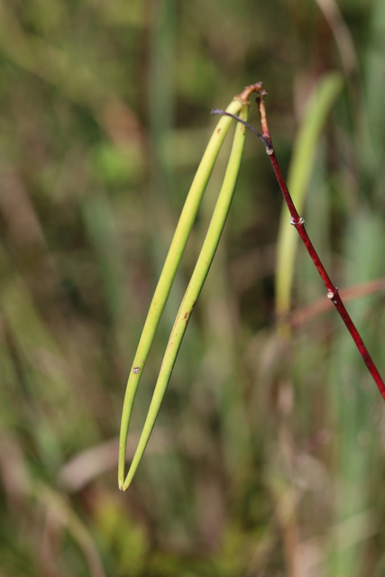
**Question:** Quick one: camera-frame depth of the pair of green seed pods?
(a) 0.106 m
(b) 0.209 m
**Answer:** b

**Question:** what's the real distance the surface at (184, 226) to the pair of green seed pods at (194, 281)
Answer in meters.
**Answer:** 0.016 m

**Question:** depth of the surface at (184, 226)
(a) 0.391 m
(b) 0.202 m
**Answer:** b

